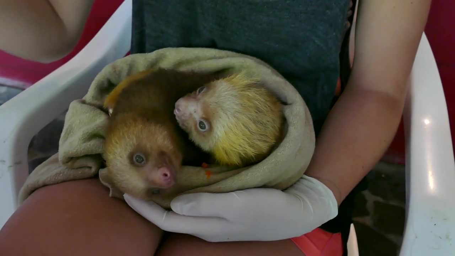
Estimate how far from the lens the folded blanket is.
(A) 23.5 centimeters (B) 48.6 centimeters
(B) 48.6 centimeters
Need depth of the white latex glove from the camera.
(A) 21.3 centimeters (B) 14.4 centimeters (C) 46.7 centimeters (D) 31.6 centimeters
(C) 46.7 centimeters
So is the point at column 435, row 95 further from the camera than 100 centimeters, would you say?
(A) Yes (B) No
(B) No
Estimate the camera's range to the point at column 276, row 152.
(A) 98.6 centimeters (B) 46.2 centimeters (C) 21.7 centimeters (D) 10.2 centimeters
(B) 46.2 centimeters
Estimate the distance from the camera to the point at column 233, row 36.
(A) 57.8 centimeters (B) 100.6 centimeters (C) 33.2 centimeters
(A) 57.8 centimeters
